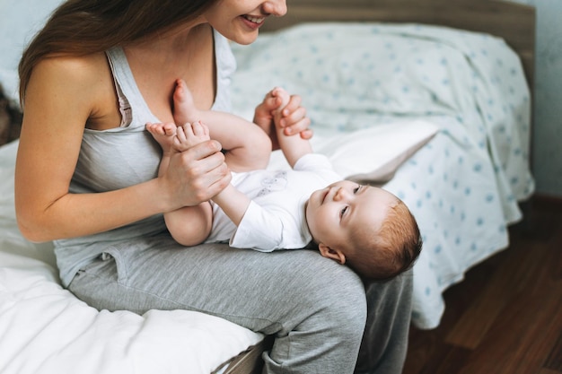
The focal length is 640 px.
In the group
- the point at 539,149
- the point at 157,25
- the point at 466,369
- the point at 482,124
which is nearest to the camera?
the point at 157,25

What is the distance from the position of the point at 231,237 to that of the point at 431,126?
0.89 meters

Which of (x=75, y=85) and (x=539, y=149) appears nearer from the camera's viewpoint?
(x=75, y=85)

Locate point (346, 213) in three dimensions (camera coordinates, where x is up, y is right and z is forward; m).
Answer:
(-0.05, 0.12, 1.22)

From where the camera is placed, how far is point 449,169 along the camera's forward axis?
6.12ft

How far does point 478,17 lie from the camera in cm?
240

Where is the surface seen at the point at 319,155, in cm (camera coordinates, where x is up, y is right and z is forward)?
(7, 9, 143)

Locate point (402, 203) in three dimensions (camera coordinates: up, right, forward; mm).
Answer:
(-32, 239, 1256)

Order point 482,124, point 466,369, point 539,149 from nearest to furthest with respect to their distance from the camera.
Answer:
1. point 466,369
2. point 482,124
3. point 539,149

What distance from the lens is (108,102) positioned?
1153mm

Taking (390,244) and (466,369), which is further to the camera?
(466,369)

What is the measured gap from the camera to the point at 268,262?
1.19m

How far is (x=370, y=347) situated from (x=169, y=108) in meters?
0.68

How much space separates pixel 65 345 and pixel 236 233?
35 centimetres

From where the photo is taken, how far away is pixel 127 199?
1.16m

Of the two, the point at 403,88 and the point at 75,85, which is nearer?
the point at 75,85

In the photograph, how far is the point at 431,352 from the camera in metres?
1.75

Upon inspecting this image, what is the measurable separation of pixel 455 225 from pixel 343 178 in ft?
1.68

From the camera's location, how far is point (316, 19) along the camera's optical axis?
2.79 meters

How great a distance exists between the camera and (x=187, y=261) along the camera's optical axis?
122cm

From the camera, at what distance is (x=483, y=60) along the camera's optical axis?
2.17 meters

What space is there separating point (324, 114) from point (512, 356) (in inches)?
38.4

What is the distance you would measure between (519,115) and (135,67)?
155 centimetres
